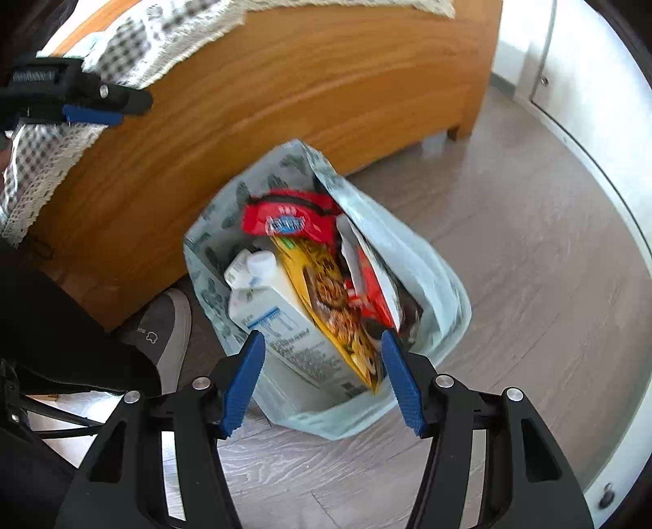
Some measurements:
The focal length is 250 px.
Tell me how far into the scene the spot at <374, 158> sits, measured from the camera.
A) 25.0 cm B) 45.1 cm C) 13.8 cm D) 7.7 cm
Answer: B
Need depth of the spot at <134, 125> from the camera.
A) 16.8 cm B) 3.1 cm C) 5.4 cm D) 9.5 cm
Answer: A
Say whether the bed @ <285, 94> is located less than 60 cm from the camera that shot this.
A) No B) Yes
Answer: B
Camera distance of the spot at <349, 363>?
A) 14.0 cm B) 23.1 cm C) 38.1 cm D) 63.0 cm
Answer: B
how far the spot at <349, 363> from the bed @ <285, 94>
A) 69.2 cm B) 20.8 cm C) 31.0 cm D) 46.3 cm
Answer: C
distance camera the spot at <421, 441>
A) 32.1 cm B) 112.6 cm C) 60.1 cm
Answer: A
